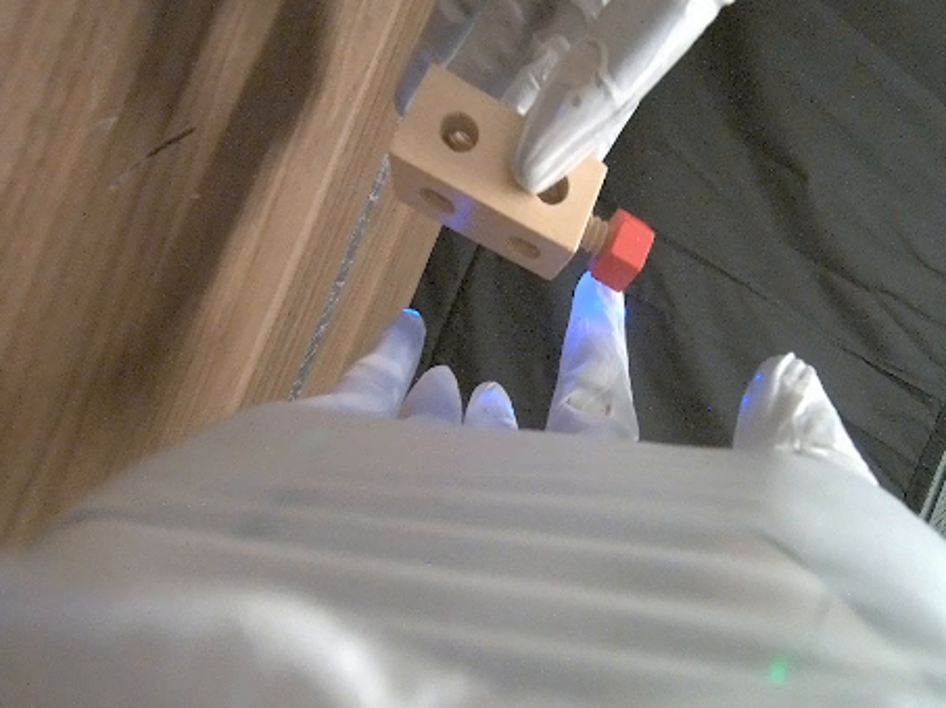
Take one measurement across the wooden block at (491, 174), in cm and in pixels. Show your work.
Actual size ~ 5.7 cm
Edges: (401, 122), (584, 227)
Apparent size = sqrt((584 - 401)**2 + (227 - 122)**2) = 211 px
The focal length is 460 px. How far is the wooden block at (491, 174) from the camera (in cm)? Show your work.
Distance from the camera = focal length * actual size / apparent size = 460 * 5.7 / 211 = 12.4 cm
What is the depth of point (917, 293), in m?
0.701
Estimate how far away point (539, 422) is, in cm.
62.9
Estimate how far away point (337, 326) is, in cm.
38.3
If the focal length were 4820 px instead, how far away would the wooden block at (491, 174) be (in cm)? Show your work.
Distance from the camera = focal length * actual size / apparent size = 4820 * 5.7 / 211 = 130.2 cm
